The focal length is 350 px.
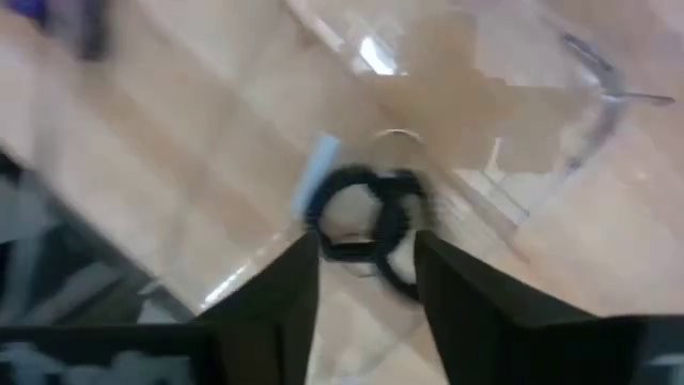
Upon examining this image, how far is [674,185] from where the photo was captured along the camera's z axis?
13.4 cm

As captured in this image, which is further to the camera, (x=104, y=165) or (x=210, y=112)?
(x=104, y=165)

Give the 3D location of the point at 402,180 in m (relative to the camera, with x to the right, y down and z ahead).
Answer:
(0.028, -0.005, 0.154)

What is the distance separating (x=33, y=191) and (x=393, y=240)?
234mm

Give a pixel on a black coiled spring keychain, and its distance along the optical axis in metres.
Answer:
(363,218), 0.165 metres

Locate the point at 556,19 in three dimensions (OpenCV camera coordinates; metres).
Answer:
(0.079, -0.062, 0.125)

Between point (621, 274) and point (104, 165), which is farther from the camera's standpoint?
point (104, 165)

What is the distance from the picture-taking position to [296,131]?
16.5cm

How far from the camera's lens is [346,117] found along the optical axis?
0.514ft

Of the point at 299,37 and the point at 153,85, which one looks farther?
the point at 153,85

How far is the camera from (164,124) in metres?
0.182

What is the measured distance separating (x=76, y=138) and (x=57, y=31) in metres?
0.057

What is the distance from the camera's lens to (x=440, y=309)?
0.085 meters

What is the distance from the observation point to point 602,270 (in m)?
0.153

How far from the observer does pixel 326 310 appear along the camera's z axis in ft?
0.653

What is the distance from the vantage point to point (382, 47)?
14.3cm

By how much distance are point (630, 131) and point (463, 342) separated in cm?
11.6

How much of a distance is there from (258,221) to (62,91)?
5.15 inches
